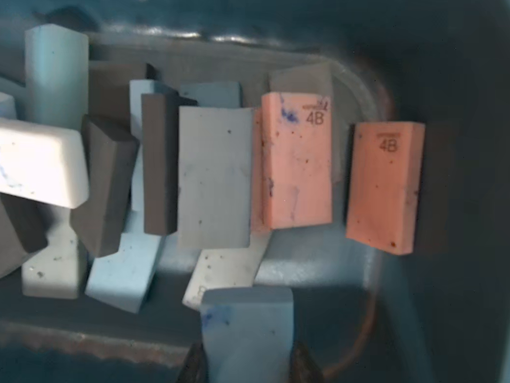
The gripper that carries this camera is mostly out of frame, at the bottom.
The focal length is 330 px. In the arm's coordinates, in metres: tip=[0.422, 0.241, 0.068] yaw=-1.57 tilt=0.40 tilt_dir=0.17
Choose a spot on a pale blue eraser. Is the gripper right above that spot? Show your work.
Pale blue eraser: at (247, 368)
Going straight down, the gripper lands at: (252, 360)
Error right in the picture ≈ -0.001 m
Error up in the picture ≈ 0.003 m
Picture right, in the arm's axes = (cos(yaw), sin(yaw)) = (cos(-1.57), sin(-1.57)) = (0.001, -1.000)
Picture up, in the arm's axes = (-sin(yaw), cos(yaw)) = (1.000, 0.001)
Move = error right · picture right + error up · picture up = -0.001 · (0.001, -1.000) + 0.003 · (1.000, 0.001) = (0.003, 0.001) m
New position = tip + move = (0.422, 0.241) + (0.003, 0.001) = (0.425, 0.242) m
Length of the move = √(0.003² + 0.001²) = 0.003 m
Lined up (within 0.02 m)? 0.003 < 0.02, so yes
